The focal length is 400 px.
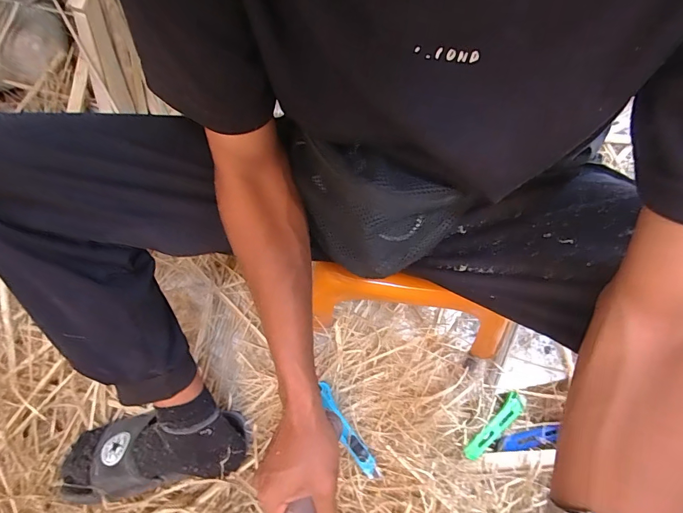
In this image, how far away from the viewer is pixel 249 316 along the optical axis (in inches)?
26.81

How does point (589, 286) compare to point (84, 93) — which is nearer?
point (589, 286)

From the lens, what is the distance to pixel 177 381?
1.607ft

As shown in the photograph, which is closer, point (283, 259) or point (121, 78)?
point (283, 259)

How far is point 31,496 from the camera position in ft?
1.77

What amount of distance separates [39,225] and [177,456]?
32.8 cm

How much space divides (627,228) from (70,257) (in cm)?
49.2

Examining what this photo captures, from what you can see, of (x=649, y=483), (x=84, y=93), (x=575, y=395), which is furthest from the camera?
(x=84, y=93)

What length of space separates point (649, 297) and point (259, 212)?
290 millimetres

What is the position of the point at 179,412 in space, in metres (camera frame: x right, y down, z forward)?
(-0.204, 0.197, 0.504)

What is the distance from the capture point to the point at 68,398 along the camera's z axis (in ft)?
2.06

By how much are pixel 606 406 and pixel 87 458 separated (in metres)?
0.62

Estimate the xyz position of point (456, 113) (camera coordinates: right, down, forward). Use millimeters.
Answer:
(76, -94, 263)

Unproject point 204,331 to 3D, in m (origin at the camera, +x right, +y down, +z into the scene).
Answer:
(-0.238, 0.130, 0.692)

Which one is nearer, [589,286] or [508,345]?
[589,286]

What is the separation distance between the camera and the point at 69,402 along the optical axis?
62.8cm

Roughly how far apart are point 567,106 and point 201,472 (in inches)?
22.86

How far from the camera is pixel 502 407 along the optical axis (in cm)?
62.6

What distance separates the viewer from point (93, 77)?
35.50 inches

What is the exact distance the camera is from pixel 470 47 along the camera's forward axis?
0.765ft

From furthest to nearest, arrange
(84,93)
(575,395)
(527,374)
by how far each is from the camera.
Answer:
(84,93) > (527,374) > (575,395)

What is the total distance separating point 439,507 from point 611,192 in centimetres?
45.2

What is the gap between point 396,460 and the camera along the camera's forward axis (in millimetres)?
569
